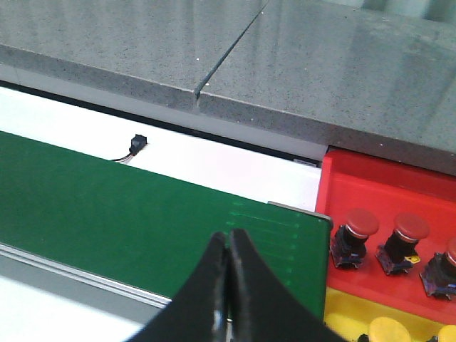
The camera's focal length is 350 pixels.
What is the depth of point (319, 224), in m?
0.405
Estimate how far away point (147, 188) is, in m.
0.425
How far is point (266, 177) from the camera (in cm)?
56.6
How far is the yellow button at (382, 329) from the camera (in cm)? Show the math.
True span ≈ 3.3 cm
Endpoints: (369, 329), (406, 329)
Span in pixels = 406 − 369 = 37 px
Distance from the camera = focal length × true span ÷ span in pixels = 350 × 3.3 ÷ 37 = 31.2 cm
